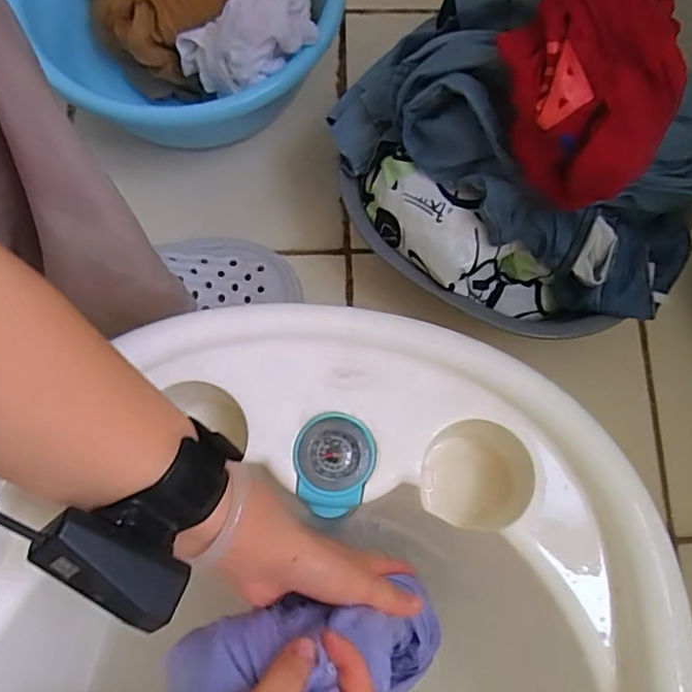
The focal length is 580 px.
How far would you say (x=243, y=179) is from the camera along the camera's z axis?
0.659m

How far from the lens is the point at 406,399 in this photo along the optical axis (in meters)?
0.361

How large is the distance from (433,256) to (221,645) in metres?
0.323

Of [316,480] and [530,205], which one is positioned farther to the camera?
[530,205]

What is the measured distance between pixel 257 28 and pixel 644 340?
0.473 m

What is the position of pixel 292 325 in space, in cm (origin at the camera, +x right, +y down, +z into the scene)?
(-3.4, -1.2, 37.3)

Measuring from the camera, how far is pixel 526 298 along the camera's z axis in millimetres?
528

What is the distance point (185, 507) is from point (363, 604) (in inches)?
5.55

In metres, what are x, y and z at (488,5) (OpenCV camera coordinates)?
(0.104, -0.245, 0.433)

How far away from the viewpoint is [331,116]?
0.529m

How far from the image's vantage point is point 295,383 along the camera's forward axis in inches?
14.37

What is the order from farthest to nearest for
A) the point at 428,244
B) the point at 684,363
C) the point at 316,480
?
the point at 684,363
the point at 428,244
the point at 316,480

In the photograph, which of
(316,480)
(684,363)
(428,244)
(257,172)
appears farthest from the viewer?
(257,172)

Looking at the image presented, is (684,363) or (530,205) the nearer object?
(530,205)

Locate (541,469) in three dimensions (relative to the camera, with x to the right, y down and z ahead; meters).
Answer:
(0.121, 0.077, 0.349)

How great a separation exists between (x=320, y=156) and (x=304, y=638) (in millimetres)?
480

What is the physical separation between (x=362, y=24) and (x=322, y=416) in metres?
0.557

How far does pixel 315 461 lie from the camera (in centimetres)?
35.4

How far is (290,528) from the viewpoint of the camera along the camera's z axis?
34.0 cm

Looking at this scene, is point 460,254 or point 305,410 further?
point 460,254

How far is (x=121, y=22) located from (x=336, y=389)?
44.0 cm

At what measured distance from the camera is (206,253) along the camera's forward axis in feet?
1.817

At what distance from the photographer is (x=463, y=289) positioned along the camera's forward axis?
0.498 m
